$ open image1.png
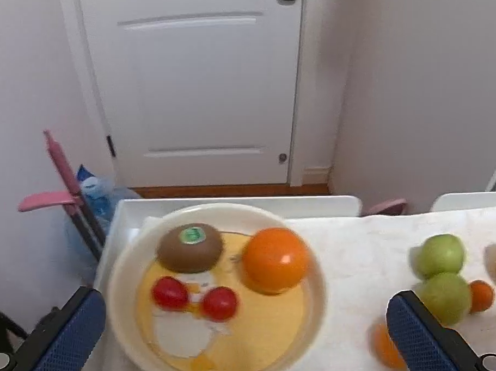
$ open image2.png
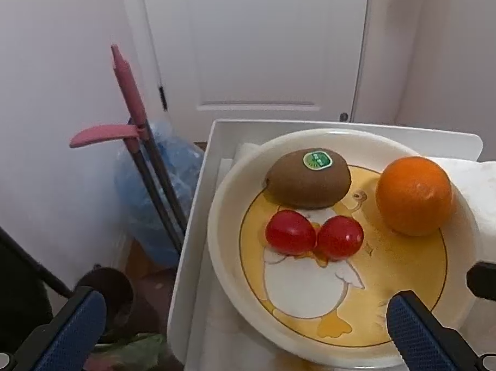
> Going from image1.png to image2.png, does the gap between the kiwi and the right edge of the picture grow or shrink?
shrink
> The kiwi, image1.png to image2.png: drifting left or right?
right
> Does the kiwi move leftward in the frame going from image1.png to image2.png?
no
